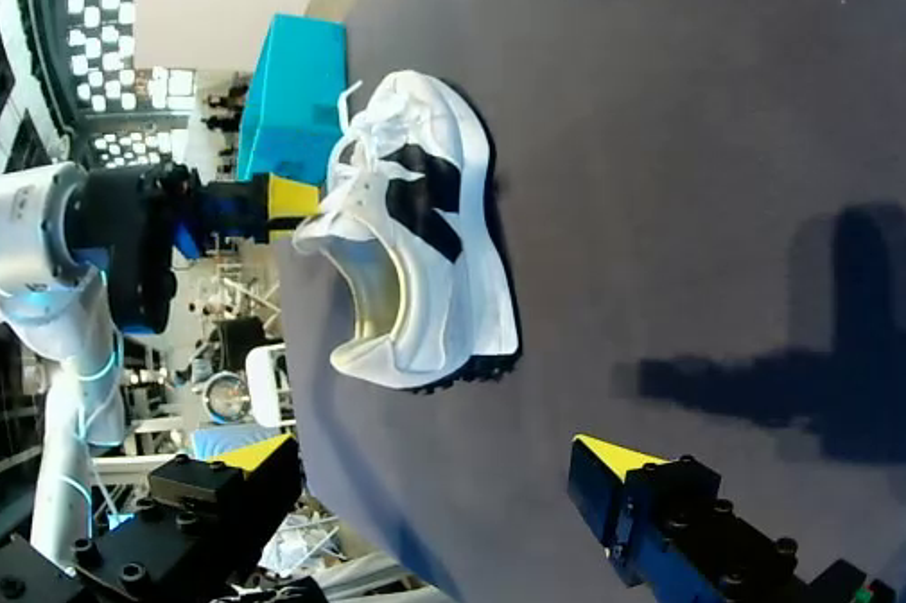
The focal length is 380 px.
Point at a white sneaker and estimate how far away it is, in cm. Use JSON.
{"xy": [400, 223], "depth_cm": 24.6}
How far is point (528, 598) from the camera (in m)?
0.26
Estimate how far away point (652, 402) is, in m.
0.18
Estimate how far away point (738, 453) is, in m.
0.14
